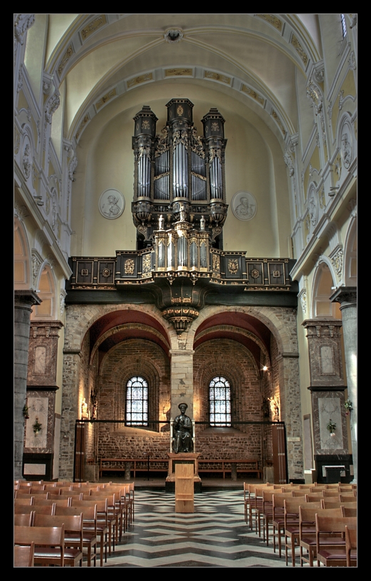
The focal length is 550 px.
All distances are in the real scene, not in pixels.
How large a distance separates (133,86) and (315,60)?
27.8 ft

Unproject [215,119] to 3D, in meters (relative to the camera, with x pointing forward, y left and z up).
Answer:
(19.66, -1.08, 6.17)

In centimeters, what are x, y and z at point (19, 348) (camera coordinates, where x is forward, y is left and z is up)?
(1192, 362, -126)

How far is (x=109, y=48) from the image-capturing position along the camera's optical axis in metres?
18.2

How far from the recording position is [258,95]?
19.9 m

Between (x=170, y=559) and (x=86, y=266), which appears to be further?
(x=86, y=266)

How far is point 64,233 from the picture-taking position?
17781 millimetres

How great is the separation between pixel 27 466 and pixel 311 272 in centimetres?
1012

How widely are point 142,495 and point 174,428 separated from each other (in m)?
2.67

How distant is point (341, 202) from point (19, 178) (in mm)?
6814

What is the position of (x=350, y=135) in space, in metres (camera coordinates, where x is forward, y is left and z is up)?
(11.94, -3.61, 3.39)

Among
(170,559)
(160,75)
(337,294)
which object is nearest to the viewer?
(170,559)

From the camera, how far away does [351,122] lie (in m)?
11.8

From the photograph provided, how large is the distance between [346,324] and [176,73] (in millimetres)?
12770

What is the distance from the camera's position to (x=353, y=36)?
1082cm

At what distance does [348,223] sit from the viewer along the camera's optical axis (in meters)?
12.4

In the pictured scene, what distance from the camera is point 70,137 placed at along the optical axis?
17953 millimetres

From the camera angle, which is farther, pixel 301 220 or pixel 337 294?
pixel 301 220

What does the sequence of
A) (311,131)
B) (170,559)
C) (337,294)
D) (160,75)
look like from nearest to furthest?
(170,559)
(337,294)
(311,131)
(160,75)

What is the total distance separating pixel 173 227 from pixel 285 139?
5.21m

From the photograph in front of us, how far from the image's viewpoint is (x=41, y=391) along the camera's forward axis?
16.2 m

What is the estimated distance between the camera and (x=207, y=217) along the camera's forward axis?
18.6m

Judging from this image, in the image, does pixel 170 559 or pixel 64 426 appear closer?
pixel 170 559
